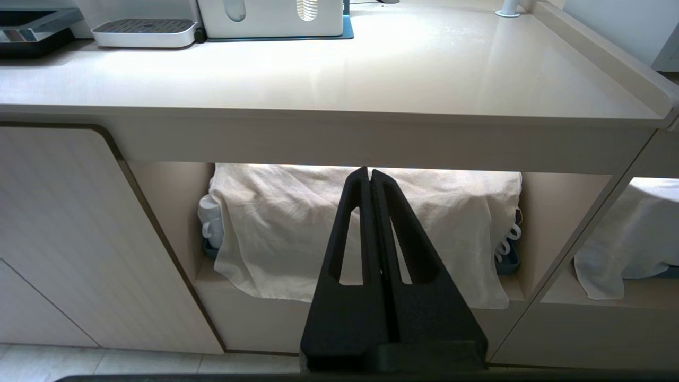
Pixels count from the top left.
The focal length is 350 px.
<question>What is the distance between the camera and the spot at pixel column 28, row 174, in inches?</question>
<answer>~23.3 inches.</answer>
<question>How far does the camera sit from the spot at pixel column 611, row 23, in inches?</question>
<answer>~24.6 inches.</answer>
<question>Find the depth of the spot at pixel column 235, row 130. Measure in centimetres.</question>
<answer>~51.5 centimetres.</answer>
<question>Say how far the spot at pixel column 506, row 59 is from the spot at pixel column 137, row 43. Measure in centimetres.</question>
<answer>~69.4 centimetres.</answer>
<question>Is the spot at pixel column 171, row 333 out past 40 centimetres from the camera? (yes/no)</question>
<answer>Yes.</answer>
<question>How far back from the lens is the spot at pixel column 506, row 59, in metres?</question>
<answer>~0.623 metres.</answer>
